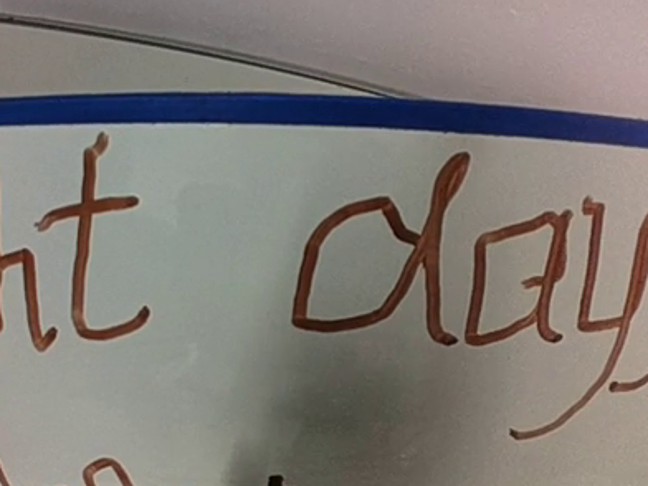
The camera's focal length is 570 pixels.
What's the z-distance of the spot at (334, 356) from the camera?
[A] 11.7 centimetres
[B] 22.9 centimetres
[A]
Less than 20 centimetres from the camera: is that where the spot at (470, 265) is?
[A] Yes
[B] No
[A]
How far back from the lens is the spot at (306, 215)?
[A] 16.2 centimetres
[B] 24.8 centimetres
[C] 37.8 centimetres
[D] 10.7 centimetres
[D]
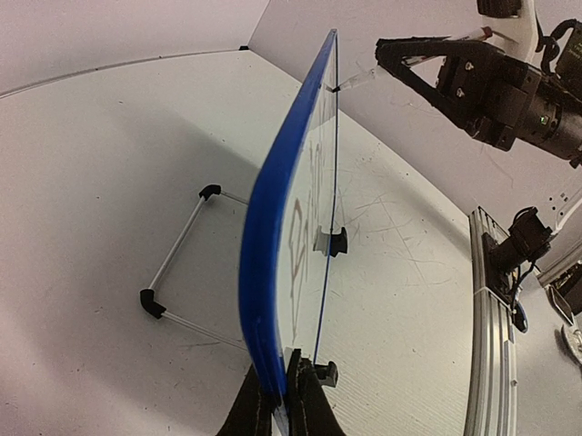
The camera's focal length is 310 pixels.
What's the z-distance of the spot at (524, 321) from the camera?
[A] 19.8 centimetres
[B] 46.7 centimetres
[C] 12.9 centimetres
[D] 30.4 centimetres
[B]
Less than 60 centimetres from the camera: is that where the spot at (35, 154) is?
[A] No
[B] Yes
[B]
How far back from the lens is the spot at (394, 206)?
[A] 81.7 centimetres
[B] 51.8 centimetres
[B]
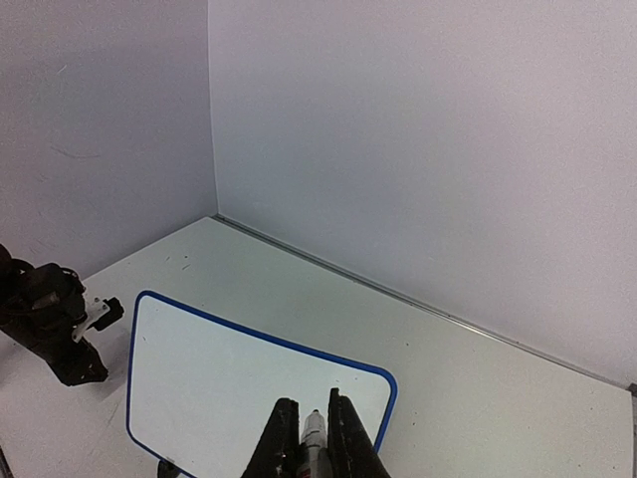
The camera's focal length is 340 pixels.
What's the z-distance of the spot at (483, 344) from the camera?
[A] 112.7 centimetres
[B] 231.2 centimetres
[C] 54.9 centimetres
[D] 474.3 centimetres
[C]
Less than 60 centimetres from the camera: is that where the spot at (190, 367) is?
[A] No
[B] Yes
[B]
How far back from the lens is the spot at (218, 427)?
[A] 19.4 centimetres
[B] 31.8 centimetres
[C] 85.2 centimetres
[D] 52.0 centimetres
[B]
